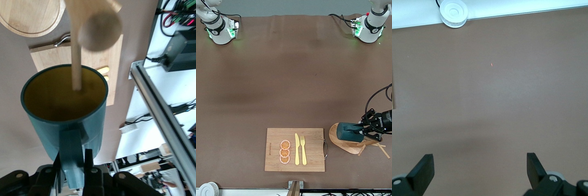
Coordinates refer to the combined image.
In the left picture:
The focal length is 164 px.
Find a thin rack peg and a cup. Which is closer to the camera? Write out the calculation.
Thin rack peg: at (76, 63), depth: about 16.0 cm
Cup: at (55, 126), depth: about 13.5 cm
Comparison: 13.5 < 16.0
Closer to the camera: cup
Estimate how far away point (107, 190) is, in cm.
10.8
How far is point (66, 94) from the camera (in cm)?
20.8
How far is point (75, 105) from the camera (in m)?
0.217
